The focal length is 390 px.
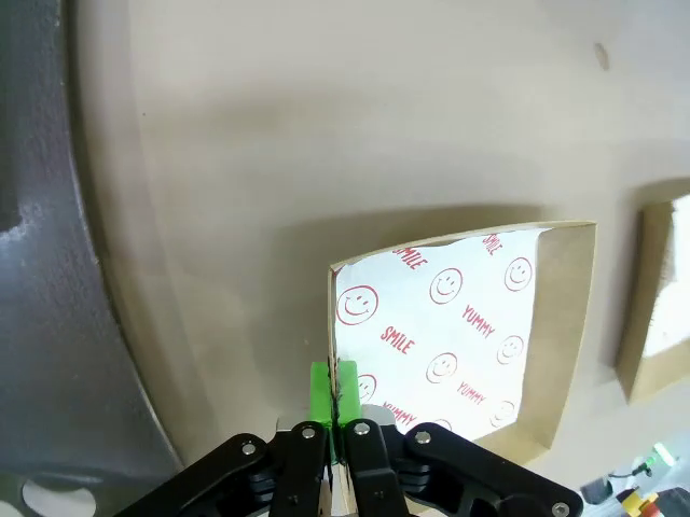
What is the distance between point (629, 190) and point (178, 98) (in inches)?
9.51

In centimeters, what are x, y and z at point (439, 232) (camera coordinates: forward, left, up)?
(17.8, -4.4, 1.5)

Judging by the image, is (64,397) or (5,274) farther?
(64,397)

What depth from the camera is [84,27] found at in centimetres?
12.7

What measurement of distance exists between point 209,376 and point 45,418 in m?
0.13

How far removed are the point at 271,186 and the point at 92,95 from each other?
0.10 metres

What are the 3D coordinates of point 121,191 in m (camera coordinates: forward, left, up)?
(0.154, 0.101, 0.033)

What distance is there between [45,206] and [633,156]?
31.5cm

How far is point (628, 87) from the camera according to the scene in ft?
0.54

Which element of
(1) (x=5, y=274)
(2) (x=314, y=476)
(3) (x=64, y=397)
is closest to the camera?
(2) (x=314, y=476)

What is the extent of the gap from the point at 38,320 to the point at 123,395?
0.06 metres

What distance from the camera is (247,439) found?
0.09 meters

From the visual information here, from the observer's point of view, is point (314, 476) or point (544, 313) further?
point (544, 313)

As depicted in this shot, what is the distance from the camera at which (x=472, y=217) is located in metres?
0.18

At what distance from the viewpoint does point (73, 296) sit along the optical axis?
0.16 meters

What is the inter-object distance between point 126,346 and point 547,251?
0.709ft

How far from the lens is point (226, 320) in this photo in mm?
180

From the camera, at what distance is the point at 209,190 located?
0.16 m

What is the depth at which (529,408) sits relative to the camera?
0.20 meters

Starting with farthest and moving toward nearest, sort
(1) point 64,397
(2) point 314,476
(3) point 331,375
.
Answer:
(1) point 64,397
(3) point 331,375
(2) point 314,476

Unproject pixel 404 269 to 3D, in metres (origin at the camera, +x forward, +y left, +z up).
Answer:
(0.159, -0.025, -0.003)

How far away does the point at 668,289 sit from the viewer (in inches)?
8.32

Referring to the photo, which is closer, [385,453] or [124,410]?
[385,453]
